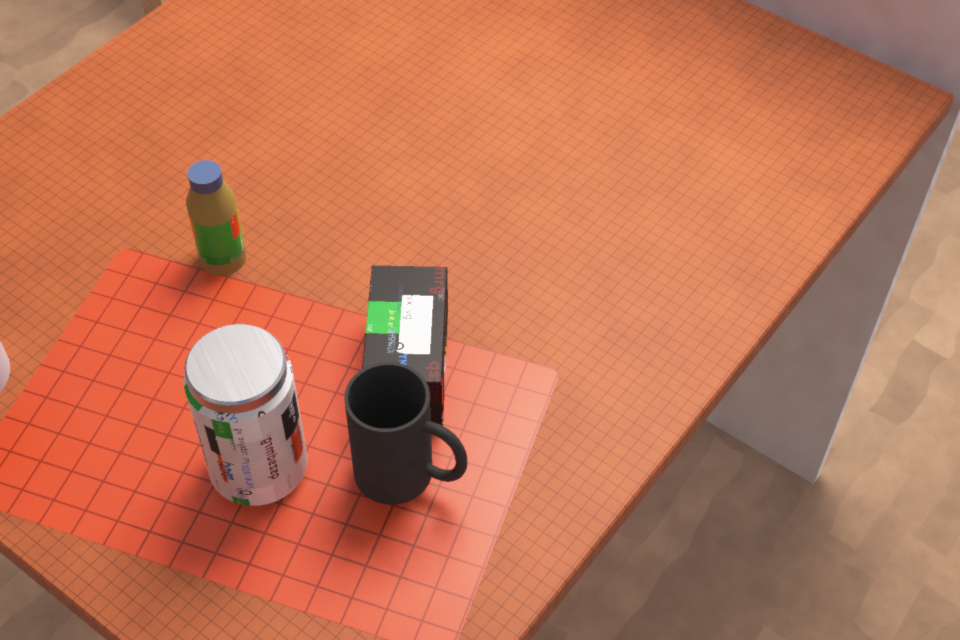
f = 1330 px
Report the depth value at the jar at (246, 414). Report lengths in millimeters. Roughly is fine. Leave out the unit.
1013
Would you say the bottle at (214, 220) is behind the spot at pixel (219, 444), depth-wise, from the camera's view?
yes
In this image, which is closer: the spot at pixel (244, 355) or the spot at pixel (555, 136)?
spot at pixel (244, 355)
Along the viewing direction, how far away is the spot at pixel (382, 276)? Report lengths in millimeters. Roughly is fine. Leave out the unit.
1181
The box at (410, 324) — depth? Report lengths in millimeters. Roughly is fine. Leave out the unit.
1147
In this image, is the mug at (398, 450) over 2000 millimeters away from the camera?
no
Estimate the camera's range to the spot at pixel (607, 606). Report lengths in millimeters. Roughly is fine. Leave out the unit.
1928
